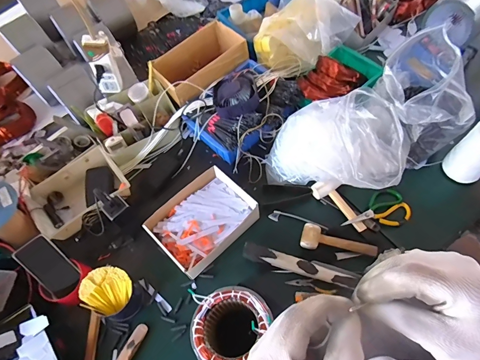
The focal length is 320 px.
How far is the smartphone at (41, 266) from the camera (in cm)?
75.1
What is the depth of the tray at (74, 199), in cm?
88.4
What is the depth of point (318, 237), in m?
0.769
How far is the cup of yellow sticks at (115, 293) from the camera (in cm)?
73.3
